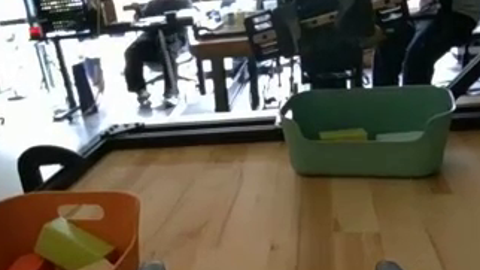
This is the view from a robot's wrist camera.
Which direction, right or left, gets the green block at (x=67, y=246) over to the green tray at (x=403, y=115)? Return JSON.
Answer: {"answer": "right"}
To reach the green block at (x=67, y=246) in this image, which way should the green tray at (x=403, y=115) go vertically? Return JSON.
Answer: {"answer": "down"}
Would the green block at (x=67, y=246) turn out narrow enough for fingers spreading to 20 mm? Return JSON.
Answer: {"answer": false}
